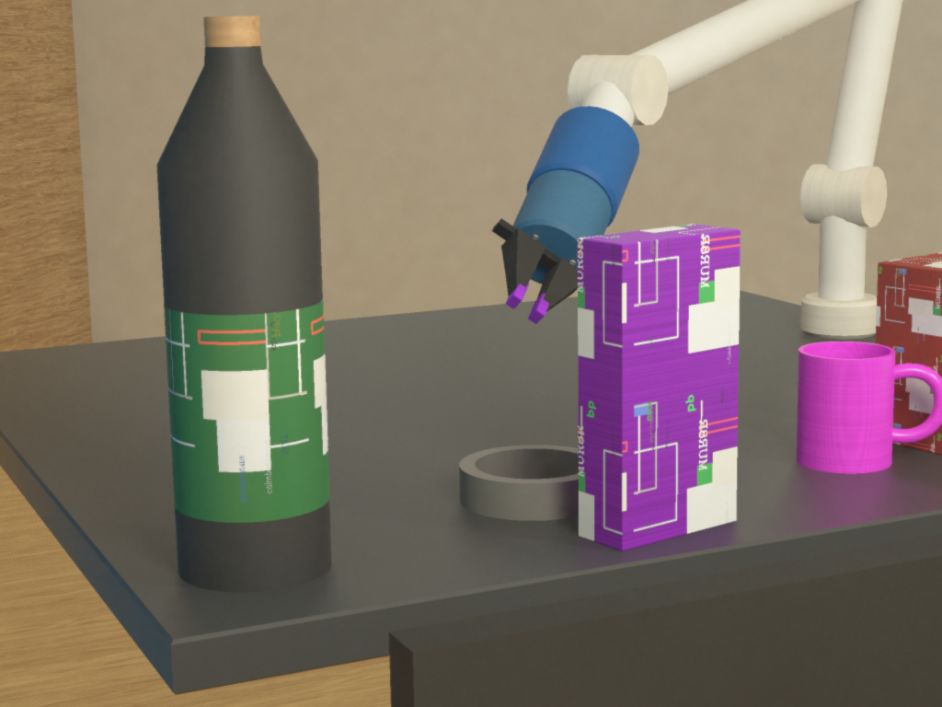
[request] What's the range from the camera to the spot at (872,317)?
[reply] 162.7 cm
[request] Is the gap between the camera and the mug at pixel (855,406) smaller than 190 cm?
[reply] yes
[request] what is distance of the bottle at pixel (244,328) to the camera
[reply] 91.7 cm
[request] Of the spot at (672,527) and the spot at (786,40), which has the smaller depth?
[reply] the spot at (672,527)
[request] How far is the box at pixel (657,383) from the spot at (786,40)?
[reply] 369.0 cm
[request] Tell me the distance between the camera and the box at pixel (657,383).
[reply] 100.1 cm
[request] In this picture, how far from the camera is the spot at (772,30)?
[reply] 151.4 cm
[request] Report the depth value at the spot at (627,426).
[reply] 99.1 cm
